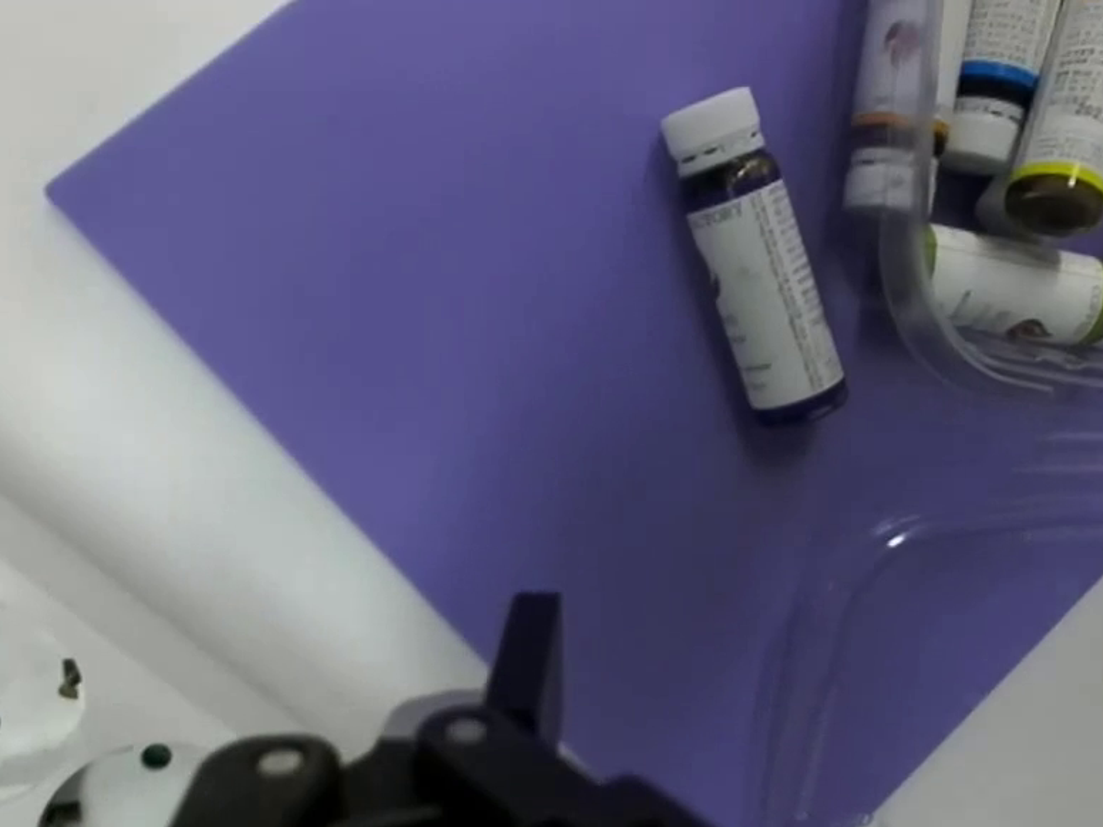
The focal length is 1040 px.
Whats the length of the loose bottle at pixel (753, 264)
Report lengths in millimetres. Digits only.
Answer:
76
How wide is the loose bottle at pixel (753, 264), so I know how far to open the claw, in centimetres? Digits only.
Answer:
2.3
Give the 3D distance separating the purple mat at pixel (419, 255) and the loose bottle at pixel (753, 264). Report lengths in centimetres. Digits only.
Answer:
7.6
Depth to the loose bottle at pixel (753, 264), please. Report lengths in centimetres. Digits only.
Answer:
23.9
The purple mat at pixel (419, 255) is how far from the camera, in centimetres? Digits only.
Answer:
23.4
